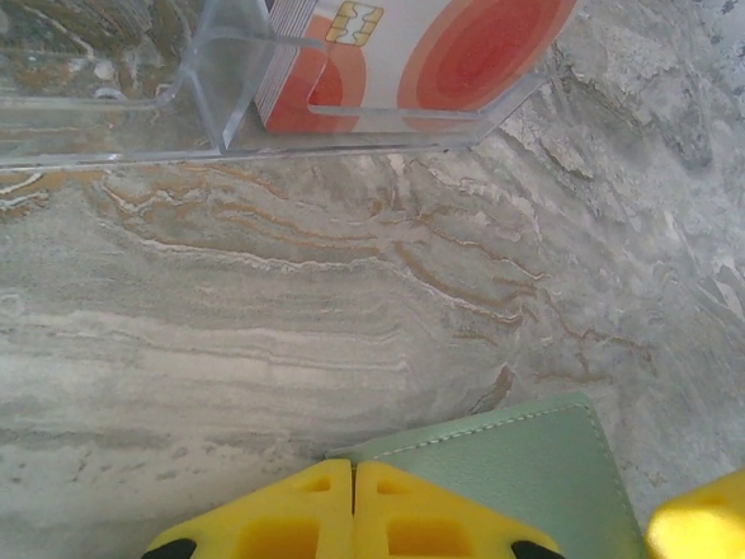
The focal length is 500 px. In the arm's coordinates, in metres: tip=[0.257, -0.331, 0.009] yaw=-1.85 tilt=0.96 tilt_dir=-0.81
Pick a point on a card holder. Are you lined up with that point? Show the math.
Card holder: at (542, 474)
Going straight down, the gripper lands at: (326, 490)
Offset right in the picture ≈ 0.056 m
Offset up in the picture ≈ 0.004 m
Picture right, in the arm's axes = (cos(yaw), sin(yaw)) = (cos(-1.85), sin(-1.85)) = (-0.276, -0.961)
Picture up, in the arm's axes = (-sin(yaw), cos(yaw)) = (0.961, -0.276)
Move = offset right × picture right + offset up × picture up = 0.056 × (-0.276, -0.961) + 0.004 × (0.961, -0.276) = (-0.012, -0.055) m
Goal = tip + move = (0.257, -0.331) + (-0.012, -0.055) = (0.245, -0.386) m
Length of the move = √((-0.012)² + (-0.055)²) = 0.056 m
Lined up (within 0.02 m)? 0.056 ≥ 0.02, so no
